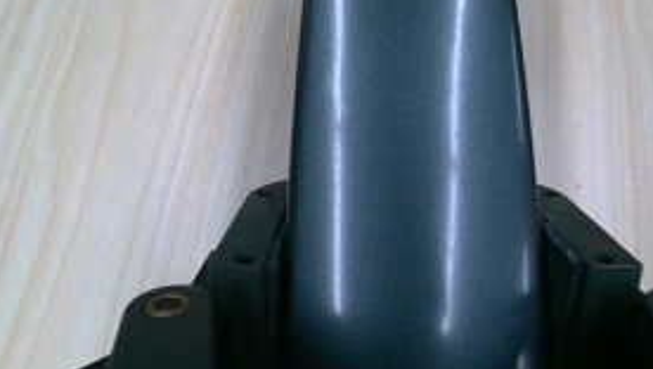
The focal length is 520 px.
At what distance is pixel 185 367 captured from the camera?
62mm

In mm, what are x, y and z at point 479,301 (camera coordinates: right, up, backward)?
(24, -19, -79)

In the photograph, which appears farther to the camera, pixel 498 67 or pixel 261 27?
pixel 261 27

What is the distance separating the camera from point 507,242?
82mm

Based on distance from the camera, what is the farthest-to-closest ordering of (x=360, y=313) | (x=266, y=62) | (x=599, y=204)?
(x=266, y=62) > (x=599, y=204) > (x=360, y=313)

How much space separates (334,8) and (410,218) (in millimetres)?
40

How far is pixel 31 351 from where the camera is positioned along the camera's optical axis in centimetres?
14.9

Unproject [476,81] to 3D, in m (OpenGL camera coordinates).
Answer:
(0.026, 0.018, -0.088)

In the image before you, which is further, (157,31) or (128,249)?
(157,31)

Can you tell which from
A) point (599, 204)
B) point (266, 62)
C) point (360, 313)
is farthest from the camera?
point (266, 62)

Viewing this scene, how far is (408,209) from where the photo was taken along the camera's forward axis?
83mm

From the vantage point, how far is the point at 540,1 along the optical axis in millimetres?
182

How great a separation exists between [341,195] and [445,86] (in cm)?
2.6

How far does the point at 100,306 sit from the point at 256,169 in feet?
0.20

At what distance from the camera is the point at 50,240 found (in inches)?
6.37

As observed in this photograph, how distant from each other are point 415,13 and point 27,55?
6.10 inches

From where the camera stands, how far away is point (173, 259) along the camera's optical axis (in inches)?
6.13

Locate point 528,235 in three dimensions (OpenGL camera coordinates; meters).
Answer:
(0.034, -0.008, -0.083)

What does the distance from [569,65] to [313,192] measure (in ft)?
0.41

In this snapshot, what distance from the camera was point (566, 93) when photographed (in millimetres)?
166

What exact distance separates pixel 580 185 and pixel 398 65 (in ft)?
0.31

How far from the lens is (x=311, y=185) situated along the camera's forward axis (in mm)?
87

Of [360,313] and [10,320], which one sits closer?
[360,313]
